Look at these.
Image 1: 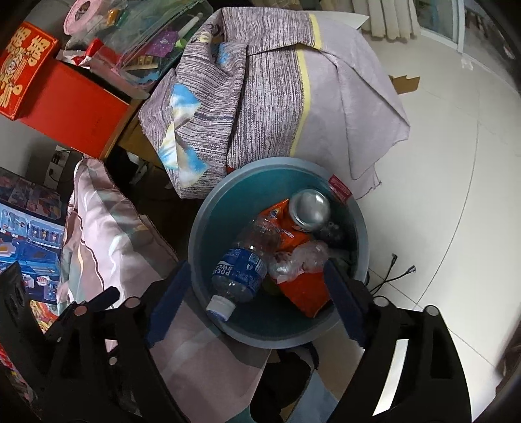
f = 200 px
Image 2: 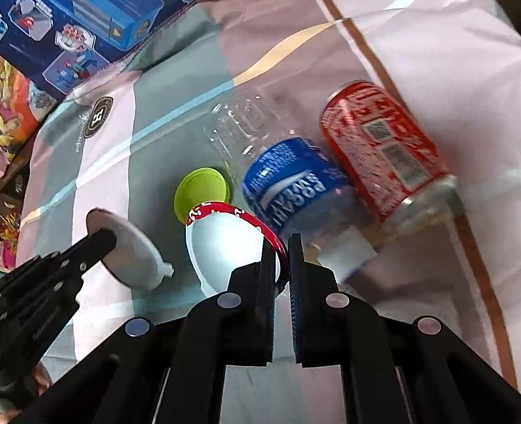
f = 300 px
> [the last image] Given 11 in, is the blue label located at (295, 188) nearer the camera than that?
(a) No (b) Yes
b
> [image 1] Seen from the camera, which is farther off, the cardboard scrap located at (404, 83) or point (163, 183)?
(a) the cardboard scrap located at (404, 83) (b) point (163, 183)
b
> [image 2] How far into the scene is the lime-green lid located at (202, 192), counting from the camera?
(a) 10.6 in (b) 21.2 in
a
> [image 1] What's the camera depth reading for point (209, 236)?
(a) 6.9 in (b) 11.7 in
b
